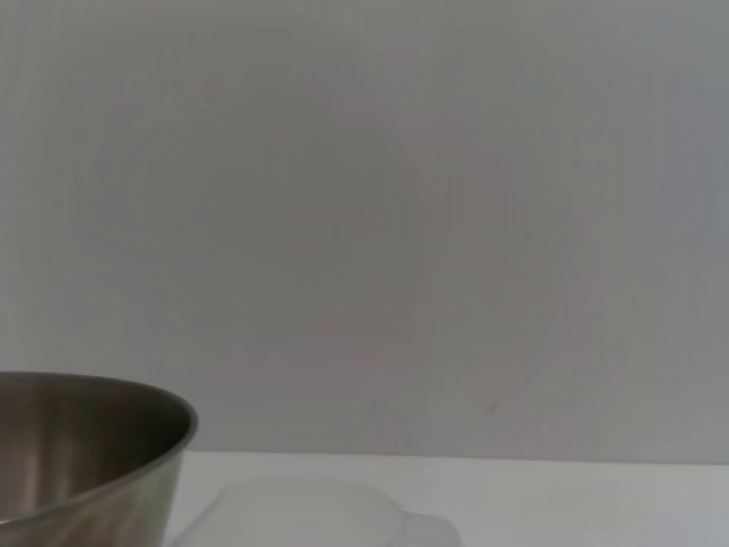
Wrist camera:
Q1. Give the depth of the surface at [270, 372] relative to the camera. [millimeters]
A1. 511 mm.

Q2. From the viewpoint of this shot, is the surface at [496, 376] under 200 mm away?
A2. No.

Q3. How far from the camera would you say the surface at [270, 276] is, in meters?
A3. 0.496 m.

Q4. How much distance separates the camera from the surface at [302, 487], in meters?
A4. 0.463 m.

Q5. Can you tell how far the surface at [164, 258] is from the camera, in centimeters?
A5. 49.5 cm.

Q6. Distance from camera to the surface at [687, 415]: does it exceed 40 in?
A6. No.

